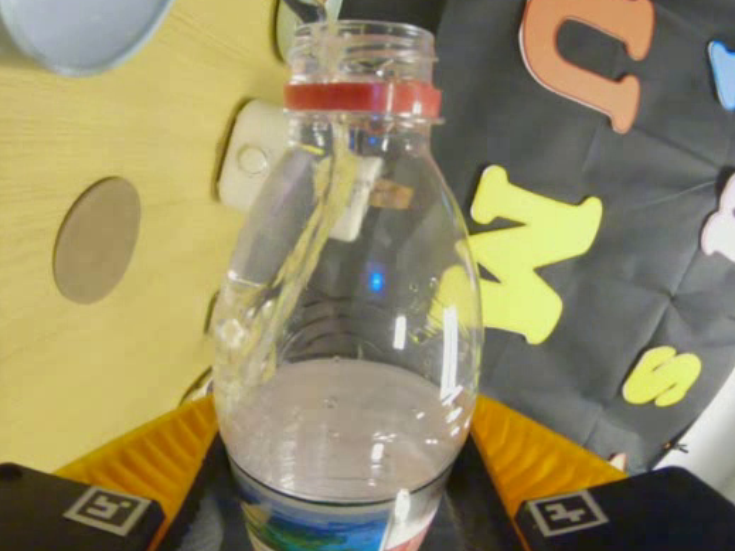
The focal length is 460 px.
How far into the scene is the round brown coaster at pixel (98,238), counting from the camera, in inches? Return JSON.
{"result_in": 10.9}
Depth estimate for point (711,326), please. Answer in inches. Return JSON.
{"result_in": 38.0}
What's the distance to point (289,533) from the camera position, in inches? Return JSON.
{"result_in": 4.1}
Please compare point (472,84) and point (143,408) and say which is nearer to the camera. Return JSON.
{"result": "point (143,408)"}
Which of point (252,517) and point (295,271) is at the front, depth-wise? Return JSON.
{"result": "point (295,271)"}
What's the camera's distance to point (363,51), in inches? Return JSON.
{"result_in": 3.1}
